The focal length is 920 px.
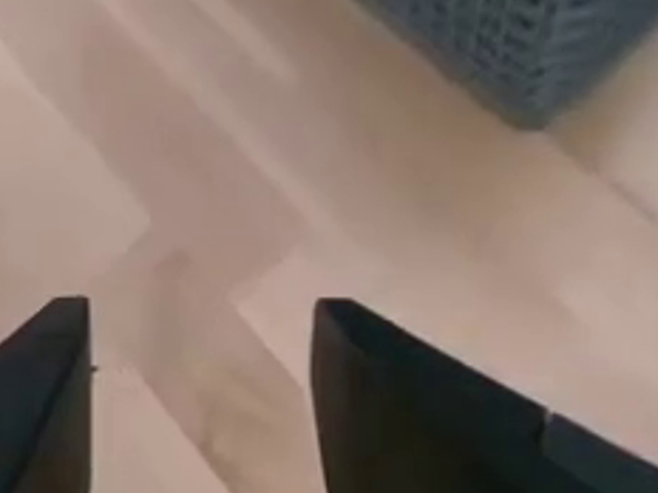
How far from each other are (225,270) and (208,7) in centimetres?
13.1

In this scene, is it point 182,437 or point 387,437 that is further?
point 182,437

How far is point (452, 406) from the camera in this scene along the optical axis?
8.1cm

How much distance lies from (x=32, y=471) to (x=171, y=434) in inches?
12.24

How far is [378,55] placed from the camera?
0.42 meters

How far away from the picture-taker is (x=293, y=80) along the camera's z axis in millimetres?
416

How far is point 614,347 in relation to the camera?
1.215 feet

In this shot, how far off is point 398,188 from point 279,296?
0.07 m

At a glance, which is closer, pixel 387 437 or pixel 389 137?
pixel 387 437

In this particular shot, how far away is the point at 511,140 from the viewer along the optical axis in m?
0.40

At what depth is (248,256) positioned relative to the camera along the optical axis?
0.39 meters

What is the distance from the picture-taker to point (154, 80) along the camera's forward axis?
16.56 inches

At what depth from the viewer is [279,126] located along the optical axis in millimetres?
409

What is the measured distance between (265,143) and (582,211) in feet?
0.42

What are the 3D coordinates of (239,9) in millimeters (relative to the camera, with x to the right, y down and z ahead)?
(-42, -111, 429)

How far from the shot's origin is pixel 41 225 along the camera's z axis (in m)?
0.40

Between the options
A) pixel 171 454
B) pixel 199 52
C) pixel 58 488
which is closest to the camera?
pixel 58 488

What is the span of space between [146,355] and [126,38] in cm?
15.5

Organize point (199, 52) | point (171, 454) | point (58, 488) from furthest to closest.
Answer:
point (199, 52), point (171, 454), point (58, 488)

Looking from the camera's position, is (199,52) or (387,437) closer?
(387,437)

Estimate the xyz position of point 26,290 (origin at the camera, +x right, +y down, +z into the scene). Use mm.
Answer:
(-132, 20, 392)

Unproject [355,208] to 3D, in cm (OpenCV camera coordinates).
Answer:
(1.0, -1.6, 39.4)

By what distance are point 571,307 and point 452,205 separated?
0.06 metres
